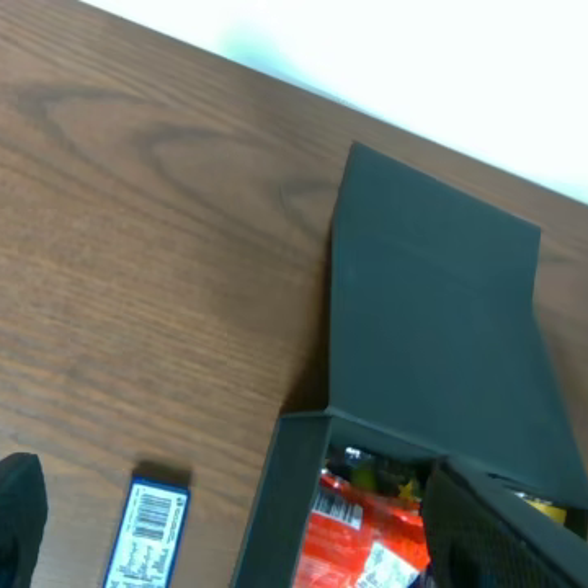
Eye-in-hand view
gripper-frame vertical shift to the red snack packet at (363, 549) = down by 20 cm
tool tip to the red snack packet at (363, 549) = 26 cm
